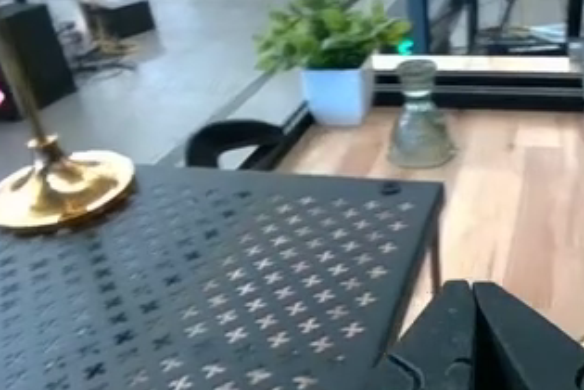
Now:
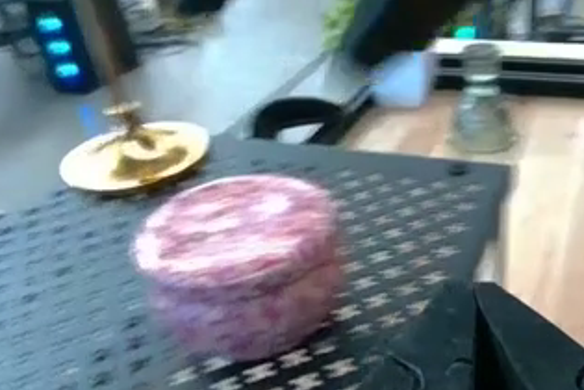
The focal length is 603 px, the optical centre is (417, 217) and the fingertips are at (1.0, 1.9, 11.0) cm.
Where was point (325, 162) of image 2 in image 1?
[255, 187]
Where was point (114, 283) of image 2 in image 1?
[34, 324]
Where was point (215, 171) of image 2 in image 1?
[143, 202]
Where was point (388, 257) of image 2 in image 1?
[320, 280]
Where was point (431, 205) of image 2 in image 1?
[364, 225]
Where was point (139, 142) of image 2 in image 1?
[62, 174]
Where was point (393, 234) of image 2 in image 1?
[327, 257]
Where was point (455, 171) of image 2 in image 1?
[387, 191]
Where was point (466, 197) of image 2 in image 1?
[398, 216]
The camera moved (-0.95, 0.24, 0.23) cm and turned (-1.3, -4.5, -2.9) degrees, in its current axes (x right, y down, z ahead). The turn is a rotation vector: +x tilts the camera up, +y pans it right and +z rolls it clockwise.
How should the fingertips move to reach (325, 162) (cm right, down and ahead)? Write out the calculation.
Same point in image 1: (255, 187)
Lens distortion: small
Without the rotation = (255, 187) rotated by (1.3, 4.5, 2.9) degrees = (307, 167)
Disparity in x = 307 - 325 = -18 px
Pixels from centre = 307 - 417 = -110 px
Depth = (focal length · move right - pixels from centre · move ahead) / disparity = (603 · (-0.95) - (-110) · 0.23) / (-18) = (-572.85 - (-25.3)) / (-18) = -547.55 / (-18) = 30.4 cm
Right of the camera = (x - centre x) · depth / focal length = (325 - 417) · 30.4 / 603 = -4.6 cm
Down from the camera = (y - centre y) · depth / focal length = (162 - 217) · 30.4 / 603 = -2.8 cm
From the fingertips = (right, down, depth) - fingertips = (-4.6, -2.8, 30.4) - (1.0, 1.9, 11.0) = (-5.6, -4.7, 19.4) cm
Between the fingers? no
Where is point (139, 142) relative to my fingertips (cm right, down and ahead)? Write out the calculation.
Same point in image 1: (62, 174)
Lens distortion: small, but there's too little parallax to triangulate reliably
Estimated depth ≈ 30.0 cm
Right of the camera = (x - centre x) · depth / focal length = (139 - 417) · 30.0 / 603 = -13.8 cm
Down from the camera = (y - centre y) · depth / focal length = (142 - 217) · 30.0 / 603 = -3.7 cm
From the fingertips = (right, down, depth) - fingertips = (-13.8, -3.7, 30.0) - (1.0, 1.9, 11.0) = (-14.8, -5.6, 19.0) cm
Between the fingers? no
